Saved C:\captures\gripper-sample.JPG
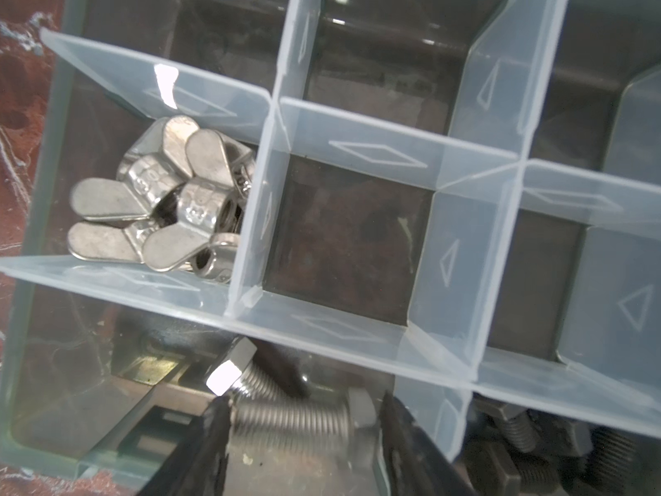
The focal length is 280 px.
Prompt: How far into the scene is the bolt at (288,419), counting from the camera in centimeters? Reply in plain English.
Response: Measured from the camera, the bolt at (288,419) is 9.2 centimeters away.

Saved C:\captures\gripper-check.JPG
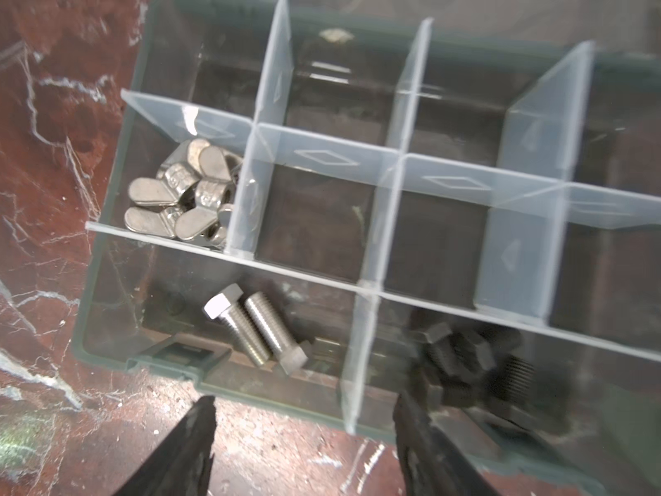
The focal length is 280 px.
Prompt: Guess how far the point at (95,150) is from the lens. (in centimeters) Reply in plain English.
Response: The distance from the camera to the point at (95,150) is 18.8 centimeters.

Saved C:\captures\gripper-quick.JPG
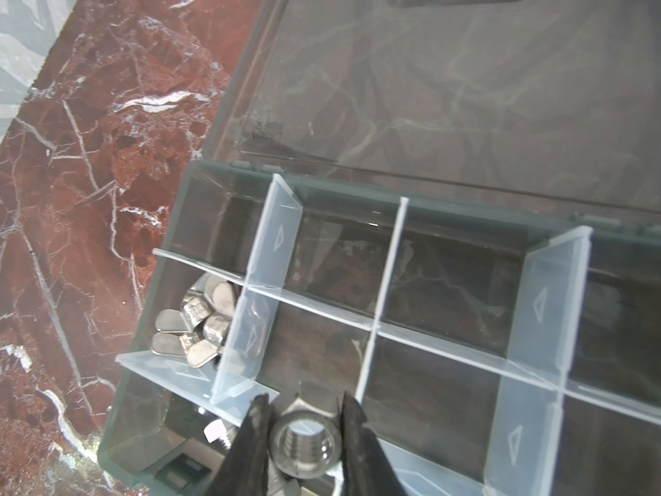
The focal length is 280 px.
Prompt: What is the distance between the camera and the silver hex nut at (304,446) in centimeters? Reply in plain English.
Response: In camera coordinates, the silver hex nut at (304,446) has a depth of 9.3 centimeters.

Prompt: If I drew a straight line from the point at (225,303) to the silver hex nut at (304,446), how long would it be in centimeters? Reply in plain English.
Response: The point at (225,303) and the silver hex nut at (304,446) sit about 11.3 centimeters from each other.

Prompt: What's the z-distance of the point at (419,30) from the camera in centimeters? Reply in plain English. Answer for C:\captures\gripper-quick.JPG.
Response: The scene depth at the point at (419,30) is 22.1 centimeters.

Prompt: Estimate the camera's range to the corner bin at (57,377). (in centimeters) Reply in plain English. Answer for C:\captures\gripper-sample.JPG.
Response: Looking through the camera, the corner bin at (57,377) is about 10.4 centimeters away.

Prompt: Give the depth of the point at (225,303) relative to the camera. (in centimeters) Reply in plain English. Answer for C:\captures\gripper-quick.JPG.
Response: In camera coordinates, the point at (225,303) has a depth of 18.3 centimeters.

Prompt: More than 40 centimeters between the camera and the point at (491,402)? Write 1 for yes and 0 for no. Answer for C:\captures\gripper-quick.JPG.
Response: 0

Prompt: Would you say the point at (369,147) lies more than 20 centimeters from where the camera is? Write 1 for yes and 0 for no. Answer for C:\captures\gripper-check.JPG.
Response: 0

